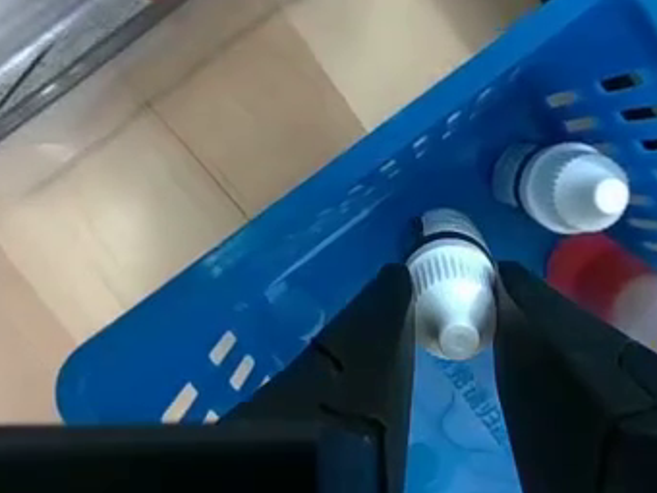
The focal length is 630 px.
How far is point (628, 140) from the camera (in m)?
0.122
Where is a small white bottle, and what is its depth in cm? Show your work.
Pixel: (559, 180)
Opposite edges: (561, 144), (561, 232)
Apparent span = 232 - 144 = 88 px
Physical span: about 1.7 cm
Distance from the camera = focal length * physical span / apparent span = 630 * 1.7 / 88 = 12.2 cm
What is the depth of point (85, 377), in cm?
9.4
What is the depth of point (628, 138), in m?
0.122
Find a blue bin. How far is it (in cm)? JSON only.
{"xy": [598, 74], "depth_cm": 11.6}
